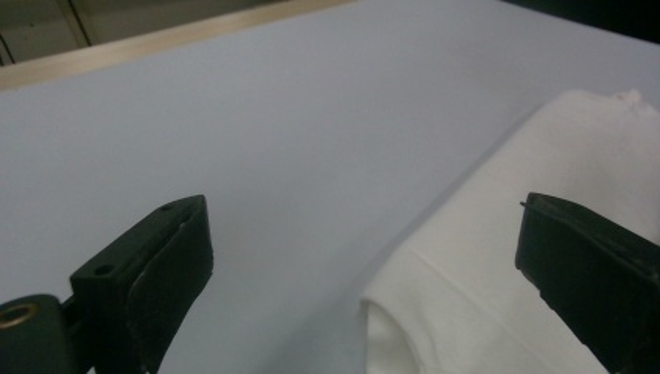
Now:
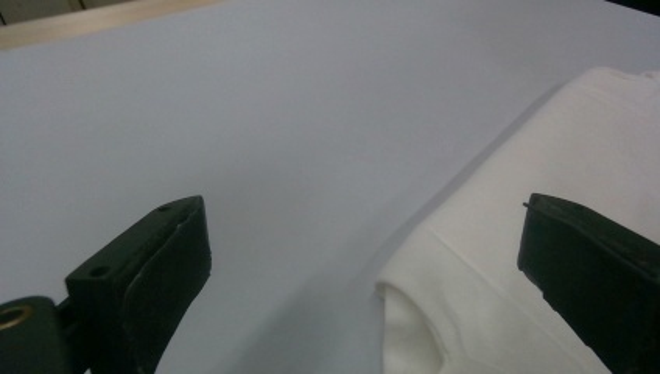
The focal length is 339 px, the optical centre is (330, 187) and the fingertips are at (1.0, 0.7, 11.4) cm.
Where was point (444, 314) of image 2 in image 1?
[423, 328]
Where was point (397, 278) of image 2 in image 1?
[379, 295]
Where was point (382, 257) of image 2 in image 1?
[367, 275]
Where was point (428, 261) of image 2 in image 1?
[409, 278]
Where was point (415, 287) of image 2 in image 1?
[396, 304]
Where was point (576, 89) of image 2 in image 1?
[552, 111]
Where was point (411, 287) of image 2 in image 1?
[392, 304]
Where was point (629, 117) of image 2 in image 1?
[602, 137]
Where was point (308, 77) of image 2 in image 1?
[303, 101]
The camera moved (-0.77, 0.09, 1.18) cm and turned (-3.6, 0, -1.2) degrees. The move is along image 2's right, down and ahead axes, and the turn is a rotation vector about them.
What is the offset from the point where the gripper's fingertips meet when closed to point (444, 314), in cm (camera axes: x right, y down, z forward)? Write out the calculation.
Match in image 1: (423, 328)
Lens distortion: small
Without the rotation = (423, 328) rotated by (3.6, 0, 1.2) degrees = (418, 305)
Shift in x = 418 − 444 = -26 px
Pixels from centre = 418 − 330 = 88 px
Depth = (focal length × move right − pixels from centre × move ahead) / shift = (339 × (-0.77) − 88 × 1.18) / (-26) = (-261.03 − 103.84) / (-26) = -364.87 / (-26) = 14.0 cm
Right of the camera = (x − centre x) × depth / focal length = (444 − 330) × 14.0 / 339 = 4.7 cm
Down from the camera = (y − centre y) × depth / focal length = (314 − 187) × 14.0 / 339 = 5.2 cm
Offset = (right, down, depth) − fingertips = (4.7, 5.2, 14.0) − (1.0, 0.7, 11.4) = (3.7, 4.5, 2.6) cm
Between the fingers? no
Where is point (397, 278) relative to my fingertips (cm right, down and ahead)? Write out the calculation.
Match in image 1: (379, 295)
Lens distortion: small
Without the rotation = (379, 295) rotated by (3.6, 0, 1.2) degrees = (376, 273)
Shift in x = 376 − 397 = -21 px
Pixels from centre = 376 − 330 = 46 px
Depth = (focal length × move right − pixels from centre × move ahead) / shift = (339 × (-0.77) − 46 × 1.18) / (-21) = (-261.03 − 54.28) / (-21) = -315.31 / (-21) = 15.0 cm
Right of the camera = (x − centre x) × depth / focal length = (397 − 330) × 15.0 / 339 = 3.0 cm
Down from the camera = (y − centre y) × depth / focal length = (278 − 187) × 15.0 / 339 = 4.0 cm
Offset = (right, down, depth) − fingertips = (3.0, 4.0, 15.0) − (1.0, 0.7, 11.4) = (2.0, 3.3, 3.6) cm
Between the fingers? no
